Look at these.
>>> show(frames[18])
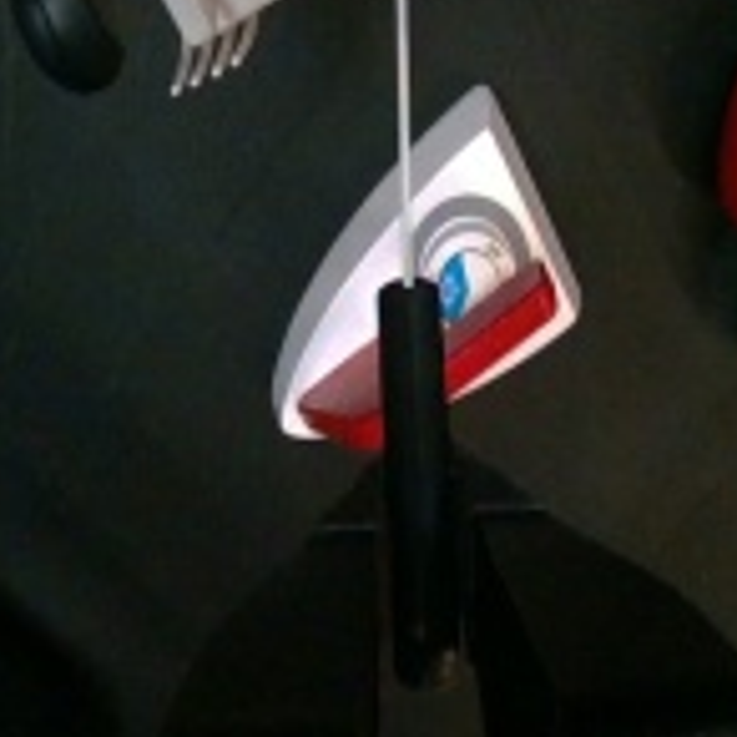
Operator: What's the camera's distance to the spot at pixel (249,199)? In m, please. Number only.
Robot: 0.307
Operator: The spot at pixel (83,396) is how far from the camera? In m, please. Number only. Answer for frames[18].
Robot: 0.337
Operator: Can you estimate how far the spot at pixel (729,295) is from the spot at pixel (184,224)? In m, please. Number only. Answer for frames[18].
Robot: 0.218
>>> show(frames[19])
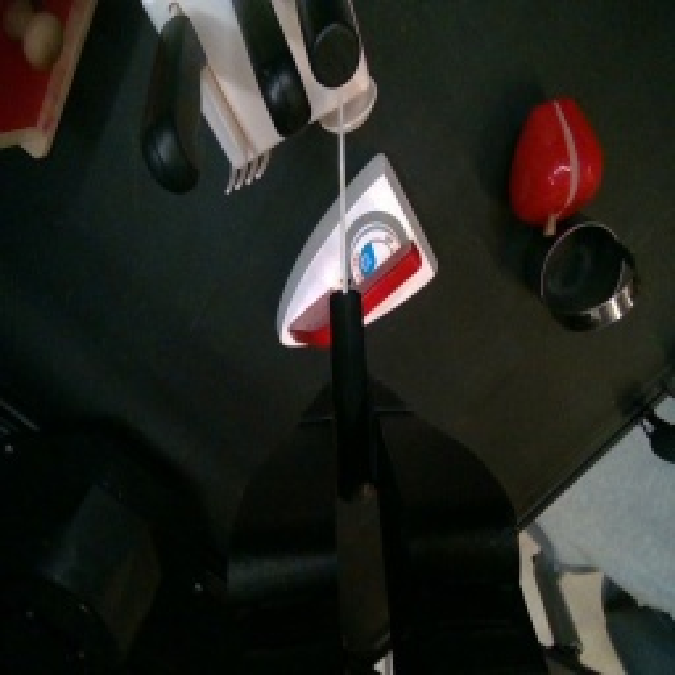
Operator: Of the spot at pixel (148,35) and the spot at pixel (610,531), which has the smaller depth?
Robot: spot at pixel (148,35)
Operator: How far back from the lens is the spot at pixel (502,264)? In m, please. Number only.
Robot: 0.312
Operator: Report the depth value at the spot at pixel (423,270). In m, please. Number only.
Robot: 0.289
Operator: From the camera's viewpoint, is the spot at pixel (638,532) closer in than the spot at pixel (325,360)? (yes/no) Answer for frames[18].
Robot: no
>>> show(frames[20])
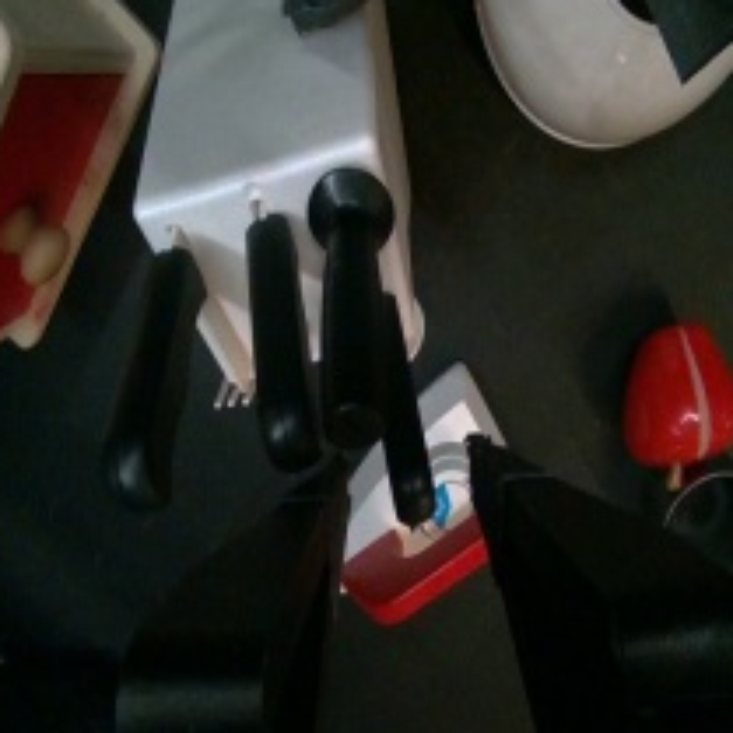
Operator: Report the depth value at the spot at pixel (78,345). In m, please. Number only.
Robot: 0.315
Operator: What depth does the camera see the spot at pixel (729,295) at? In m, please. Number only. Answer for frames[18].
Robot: 0.314
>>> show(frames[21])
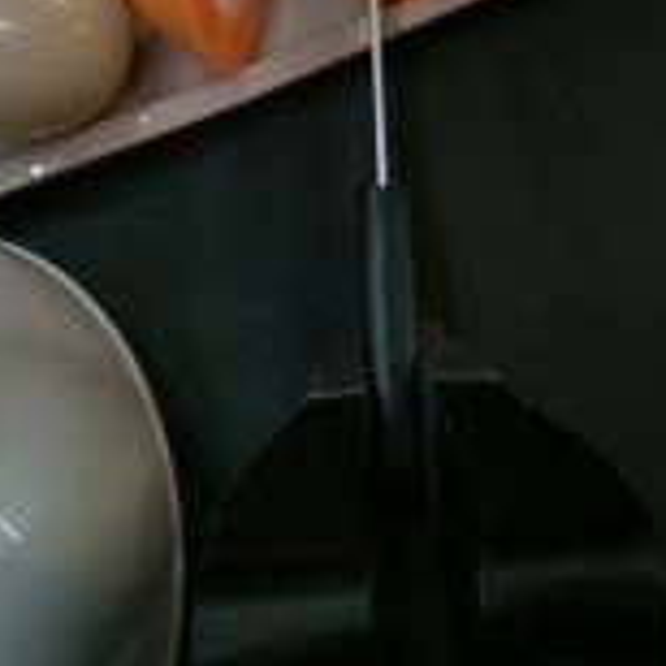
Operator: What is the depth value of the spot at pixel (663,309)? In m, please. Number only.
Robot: 0.172
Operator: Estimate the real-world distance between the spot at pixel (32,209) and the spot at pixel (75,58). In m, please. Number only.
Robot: 0.037
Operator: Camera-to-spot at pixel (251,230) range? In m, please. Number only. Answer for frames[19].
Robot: 0.306
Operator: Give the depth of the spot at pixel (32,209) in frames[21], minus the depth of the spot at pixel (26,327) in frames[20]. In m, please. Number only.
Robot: -0.122
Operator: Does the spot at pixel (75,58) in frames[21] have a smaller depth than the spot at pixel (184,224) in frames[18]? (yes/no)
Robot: yes
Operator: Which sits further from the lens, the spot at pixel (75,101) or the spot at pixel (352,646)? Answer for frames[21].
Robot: spot at pixel (75,101)
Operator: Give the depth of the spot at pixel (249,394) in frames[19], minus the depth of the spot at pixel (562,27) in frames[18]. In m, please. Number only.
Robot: 0.070
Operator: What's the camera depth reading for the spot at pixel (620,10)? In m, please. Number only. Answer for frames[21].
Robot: 0.185
